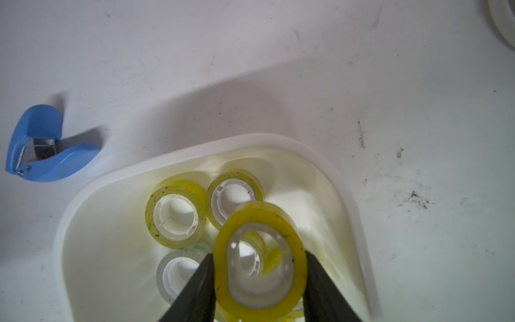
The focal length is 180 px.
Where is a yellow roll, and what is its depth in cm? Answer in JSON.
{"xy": [176, 230], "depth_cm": 14.6}
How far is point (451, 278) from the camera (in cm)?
14.8
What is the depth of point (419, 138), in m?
0.145
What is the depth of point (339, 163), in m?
0.150
